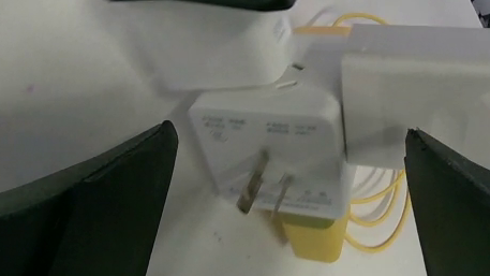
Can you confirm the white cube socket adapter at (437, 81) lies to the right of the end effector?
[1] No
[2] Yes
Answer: [2]
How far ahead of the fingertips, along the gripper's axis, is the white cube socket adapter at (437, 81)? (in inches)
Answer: 0.3 inches
